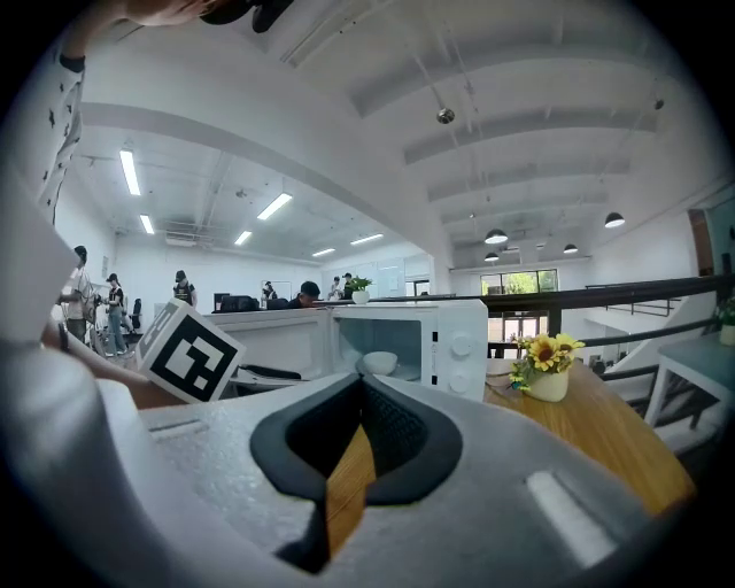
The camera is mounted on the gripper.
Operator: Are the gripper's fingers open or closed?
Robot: They look closed at the tips
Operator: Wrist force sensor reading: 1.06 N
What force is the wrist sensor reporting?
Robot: 1.06 N
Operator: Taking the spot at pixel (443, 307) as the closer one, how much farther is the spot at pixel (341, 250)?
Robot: 6.16 metres
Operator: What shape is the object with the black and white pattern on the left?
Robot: It is shaped like a cube.
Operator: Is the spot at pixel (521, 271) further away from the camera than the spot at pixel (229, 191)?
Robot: yes
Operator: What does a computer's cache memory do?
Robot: It keeps frequently used data close at hand so the processor can get it quickly.
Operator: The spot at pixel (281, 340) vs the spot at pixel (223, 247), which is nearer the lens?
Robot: the spot at pixel (281, 340)
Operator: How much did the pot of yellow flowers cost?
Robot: Can't tell from the photo
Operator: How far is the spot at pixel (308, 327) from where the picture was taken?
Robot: 0.48 metres
